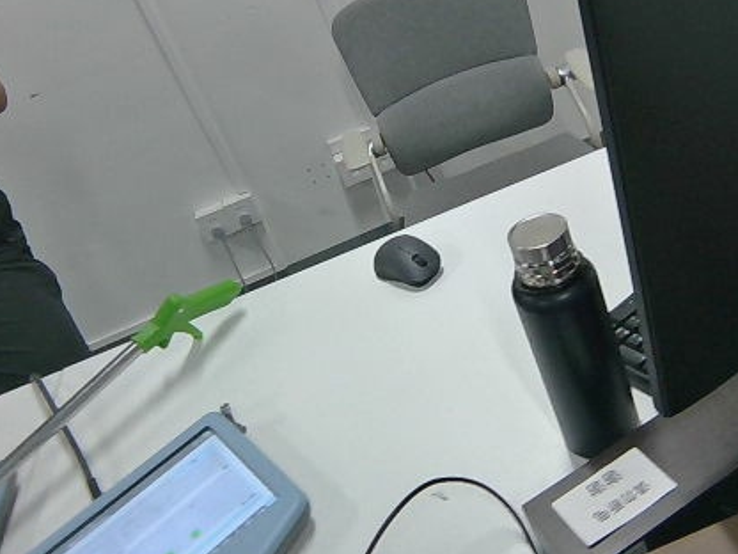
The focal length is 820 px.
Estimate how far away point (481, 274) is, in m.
1.002
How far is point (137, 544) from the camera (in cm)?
77.0
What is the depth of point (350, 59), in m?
1.845
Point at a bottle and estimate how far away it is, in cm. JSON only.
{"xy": [556, 286], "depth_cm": 62.7}
